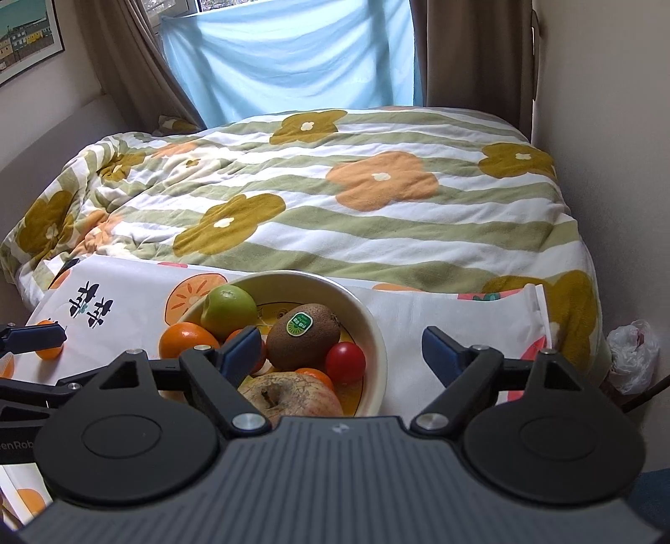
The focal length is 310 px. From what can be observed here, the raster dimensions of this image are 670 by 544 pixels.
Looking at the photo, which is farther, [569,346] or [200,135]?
[200,135]

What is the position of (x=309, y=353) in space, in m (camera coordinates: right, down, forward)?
(-0.023, 0.073, 0.232)

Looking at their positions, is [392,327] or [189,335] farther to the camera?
[392,327]

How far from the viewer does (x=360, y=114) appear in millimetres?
1055

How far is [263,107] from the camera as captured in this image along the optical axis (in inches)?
57.59

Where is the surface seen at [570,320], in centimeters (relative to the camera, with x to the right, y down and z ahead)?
(37.8, 10.0, 40.1)

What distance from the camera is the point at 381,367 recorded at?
213 millimetres

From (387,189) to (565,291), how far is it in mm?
467

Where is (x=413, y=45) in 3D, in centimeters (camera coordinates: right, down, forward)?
(33.6, -96.5, 113.9)

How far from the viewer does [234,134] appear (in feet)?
3.800

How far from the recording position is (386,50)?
1.181 m

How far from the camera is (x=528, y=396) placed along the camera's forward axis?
60mm

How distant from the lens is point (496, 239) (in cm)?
56.1

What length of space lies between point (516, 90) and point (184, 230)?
1.331 meters

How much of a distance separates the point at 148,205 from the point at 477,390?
3.682 feet

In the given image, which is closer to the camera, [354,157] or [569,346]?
[569,346]

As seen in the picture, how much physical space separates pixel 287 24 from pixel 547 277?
145.1 cm

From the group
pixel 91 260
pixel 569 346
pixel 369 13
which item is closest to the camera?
pixel 569 346

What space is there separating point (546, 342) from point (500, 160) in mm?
703

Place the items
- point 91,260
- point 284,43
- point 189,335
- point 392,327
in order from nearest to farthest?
point 189,335
point 392,327
point 91,260
point 284,43

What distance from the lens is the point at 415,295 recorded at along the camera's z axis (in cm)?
29.6

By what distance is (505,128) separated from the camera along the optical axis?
92.7cm

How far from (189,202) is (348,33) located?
1.023m
